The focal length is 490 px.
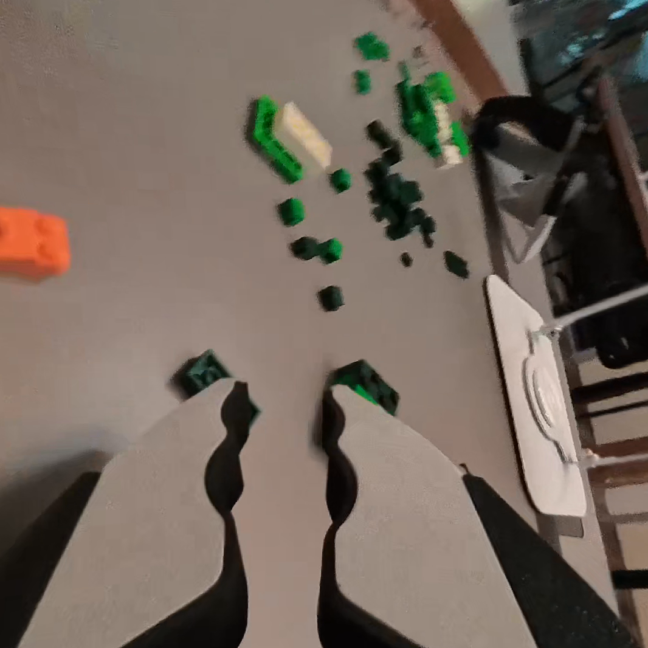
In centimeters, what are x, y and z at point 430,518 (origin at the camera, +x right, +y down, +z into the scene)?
(1.8, 3.4, 8.1)

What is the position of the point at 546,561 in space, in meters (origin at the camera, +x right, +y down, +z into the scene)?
(0.035, 0.038, 0.074)

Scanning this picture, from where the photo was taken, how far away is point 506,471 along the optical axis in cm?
37.8

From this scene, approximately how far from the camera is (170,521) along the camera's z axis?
2.98 inches

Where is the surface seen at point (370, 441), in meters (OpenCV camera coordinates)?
(0.010, 0.026, 0.101)

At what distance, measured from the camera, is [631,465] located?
2185 millimetres

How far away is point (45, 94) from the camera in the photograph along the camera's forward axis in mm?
178

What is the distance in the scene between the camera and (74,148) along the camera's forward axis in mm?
178

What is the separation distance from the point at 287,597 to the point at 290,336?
11.6cm

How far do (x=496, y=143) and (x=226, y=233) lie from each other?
1.527 ft

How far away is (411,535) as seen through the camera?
7.7cm

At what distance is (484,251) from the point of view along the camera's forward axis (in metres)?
0.517

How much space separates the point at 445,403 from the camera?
33.6 centimetres

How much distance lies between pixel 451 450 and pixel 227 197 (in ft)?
0.681

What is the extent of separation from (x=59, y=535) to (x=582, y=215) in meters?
2.300

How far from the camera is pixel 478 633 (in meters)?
0.061
